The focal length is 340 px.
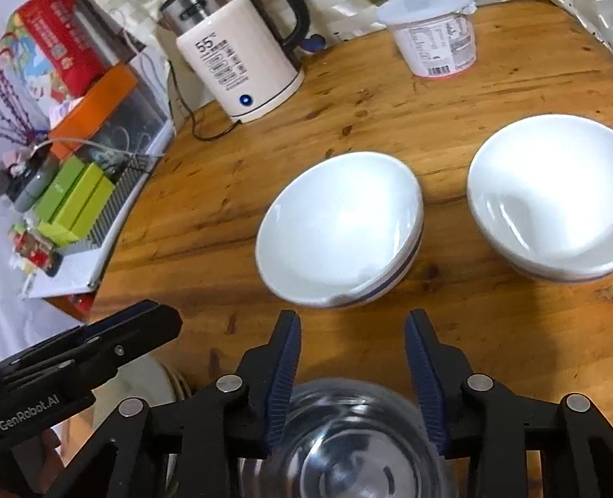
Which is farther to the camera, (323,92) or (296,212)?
(323,92)

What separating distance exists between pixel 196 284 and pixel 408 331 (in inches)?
10.99

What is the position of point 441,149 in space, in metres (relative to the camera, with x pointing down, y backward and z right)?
(-0.088, -0.270, 0.118)

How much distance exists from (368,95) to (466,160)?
0.594 feet

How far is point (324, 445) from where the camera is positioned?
0.184 meters

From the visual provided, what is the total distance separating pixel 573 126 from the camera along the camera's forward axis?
0.478 ft

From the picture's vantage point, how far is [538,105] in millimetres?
236

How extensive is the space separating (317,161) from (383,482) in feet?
0.980

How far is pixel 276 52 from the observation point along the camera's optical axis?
1.428 feet

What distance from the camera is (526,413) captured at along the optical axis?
62 millimetres

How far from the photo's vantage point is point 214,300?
1.031 ft

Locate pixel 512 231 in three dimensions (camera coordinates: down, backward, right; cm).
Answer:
(-0.9, -15.6, 11.0)

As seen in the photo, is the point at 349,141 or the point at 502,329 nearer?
the point at 502,329

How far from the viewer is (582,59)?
23.2cm

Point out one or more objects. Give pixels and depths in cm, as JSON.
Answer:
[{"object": "steel bowl", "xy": [349, 484], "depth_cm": 16.6}]

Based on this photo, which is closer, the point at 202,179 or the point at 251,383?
the point at 251,383

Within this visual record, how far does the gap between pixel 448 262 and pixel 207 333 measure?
0.217 m

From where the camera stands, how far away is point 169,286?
368 millimetres
